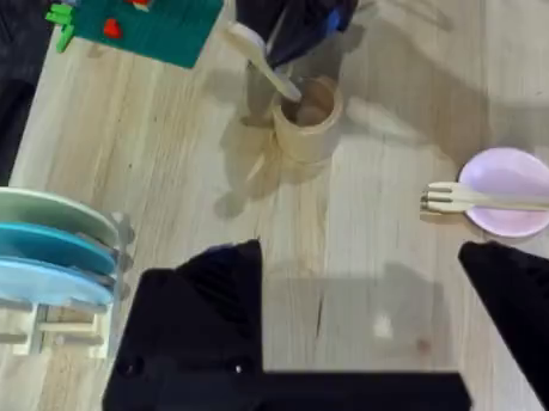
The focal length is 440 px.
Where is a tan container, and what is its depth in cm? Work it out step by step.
Location: (321, 99)
Opposite edges: (303, 82), (315, 162)
Size in the image = √((315 − 303)² + (162 − 82)²) = 81 px
Real size ≈ 7.1 cm
Depth = focal length × real size / size in the image = 440 × 7.1 / 81 = 38.6 cm
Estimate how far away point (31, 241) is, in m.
0.30
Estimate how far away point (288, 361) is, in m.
0.36
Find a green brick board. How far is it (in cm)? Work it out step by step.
Location: (166, 31)
Opposite edges: (75, 34), (208, 34)
Size in the image = 208 − 75 = 133 px
Real size ≈ 14.7 cm
Depth = focal length × real size / size in the image = 440 × 14.7 / 133 = 48.6 cm
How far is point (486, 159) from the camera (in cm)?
37.7
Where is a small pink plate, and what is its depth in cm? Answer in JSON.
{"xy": [504, 171], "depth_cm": 37.5}
